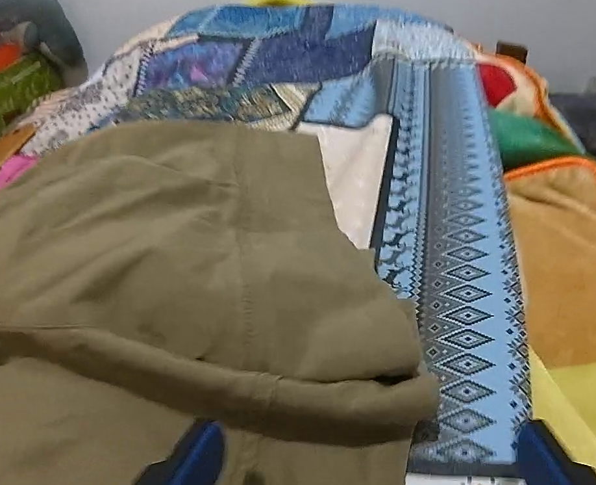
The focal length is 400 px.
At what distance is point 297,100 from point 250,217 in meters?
0.208

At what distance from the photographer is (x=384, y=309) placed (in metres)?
0.164

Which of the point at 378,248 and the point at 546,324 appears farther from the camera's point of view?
the point at 378,248

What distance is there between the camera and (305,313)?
0.162 metres

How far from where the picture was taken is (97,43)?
1.444 meters

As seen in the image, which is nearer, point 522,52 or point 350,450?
point 350,450

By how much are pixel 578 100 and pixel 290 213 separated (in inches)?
56.96

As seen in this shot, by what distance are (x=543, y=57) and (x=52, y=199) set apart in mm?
1703

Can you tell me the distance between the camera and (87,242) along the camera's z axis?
182 mm

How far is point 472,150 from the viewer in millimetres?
296

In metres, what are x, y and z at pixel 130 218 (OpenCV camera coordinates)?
(-0.090, -0.016, 0.203)

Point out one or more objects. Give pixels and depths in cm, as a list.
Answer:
- orange-and-yellow blanket [594,305]: 18.7 cm

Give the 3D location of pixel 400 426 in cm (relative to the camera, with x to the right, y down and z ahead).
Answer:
(3.8, 7.0, 13.8)

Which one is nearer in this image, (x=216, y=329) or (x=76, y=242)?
(x=216, y=329)

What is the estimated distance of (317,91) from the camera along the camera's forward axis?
401mm

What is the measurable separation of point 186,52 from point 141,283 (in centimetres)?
58.1

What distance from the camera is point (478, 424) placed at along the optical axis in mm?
145

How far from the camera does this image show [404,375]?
0.148 m
